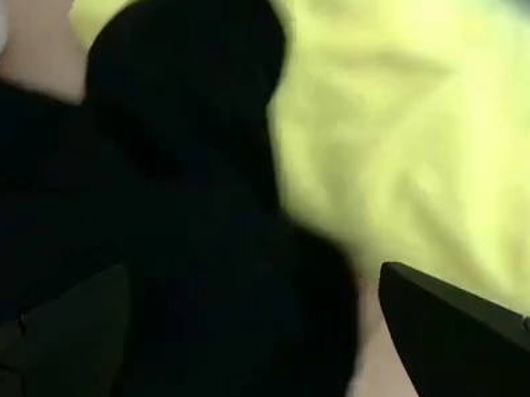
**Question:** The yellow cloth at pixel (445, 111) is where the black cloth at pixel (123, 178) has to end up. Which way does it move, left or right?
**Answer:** right

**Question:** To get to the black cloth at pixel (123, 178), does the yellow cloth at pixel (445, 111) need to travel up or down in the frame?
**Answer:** down

